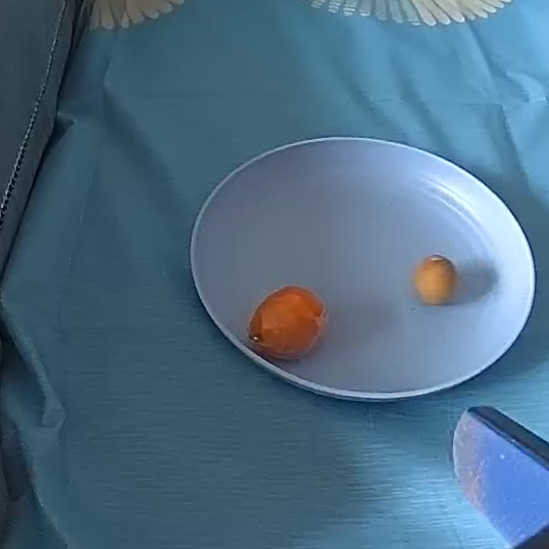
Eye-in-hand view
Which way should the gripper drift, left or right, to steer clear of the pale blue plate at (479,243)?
left
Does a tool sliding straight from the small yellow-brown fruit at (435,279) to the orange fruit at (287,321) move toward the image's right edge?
no
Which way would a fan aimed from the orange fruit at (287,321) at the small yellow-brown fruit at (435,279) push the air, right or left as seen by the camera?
right
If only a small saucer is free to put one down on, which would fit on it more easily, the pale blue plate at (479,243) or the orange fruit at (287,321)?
the orange fruit
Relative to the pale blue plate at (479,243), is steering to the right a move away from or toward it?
toward
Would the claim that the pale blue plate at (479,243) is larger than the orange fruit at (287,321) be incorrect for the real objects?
no
